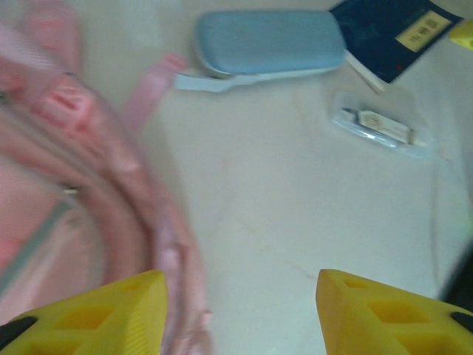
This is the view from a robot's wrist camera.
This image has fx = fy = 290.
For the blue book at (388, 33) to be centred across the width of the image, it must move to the left.
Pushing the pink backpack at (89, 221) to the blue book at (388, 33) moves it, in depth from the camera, farther
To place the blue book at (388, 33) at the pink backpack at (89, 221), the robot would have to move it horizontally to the left in the image.
